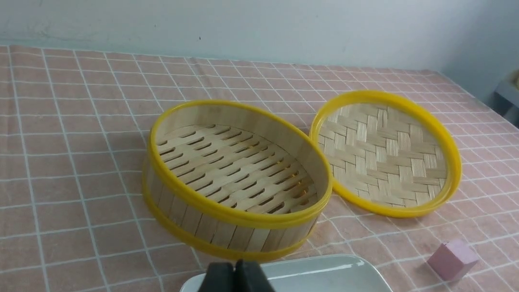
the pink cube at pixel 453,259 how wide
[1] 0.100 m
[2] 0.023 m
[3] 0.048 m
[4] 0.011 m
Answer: 3
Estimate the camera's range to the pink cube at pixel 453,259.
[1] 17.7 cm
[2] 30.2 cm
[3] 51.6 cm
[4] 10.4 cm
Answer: 3
